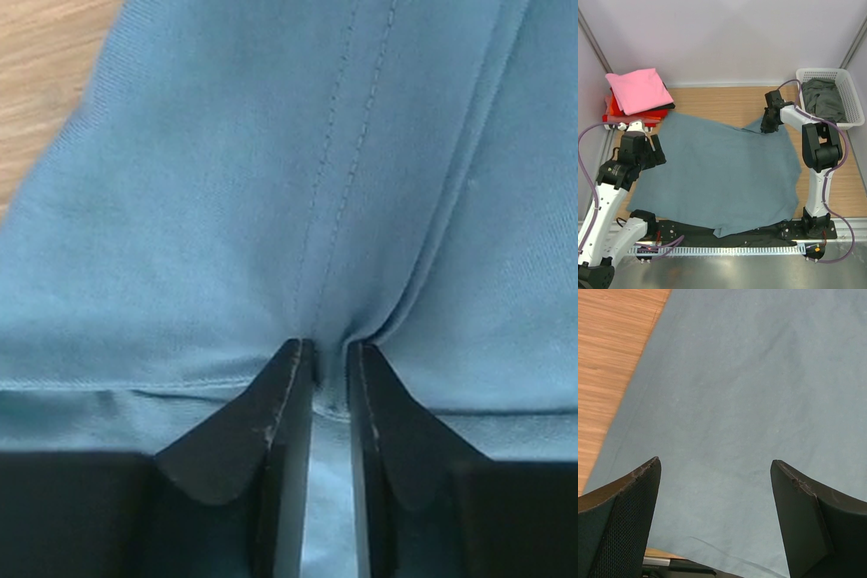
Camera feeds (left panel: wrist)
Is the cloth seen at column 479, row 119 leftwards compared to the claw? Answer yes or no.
No
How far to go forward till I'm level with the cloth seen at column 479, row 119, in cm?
2.1 centimetres in the pointing direction.
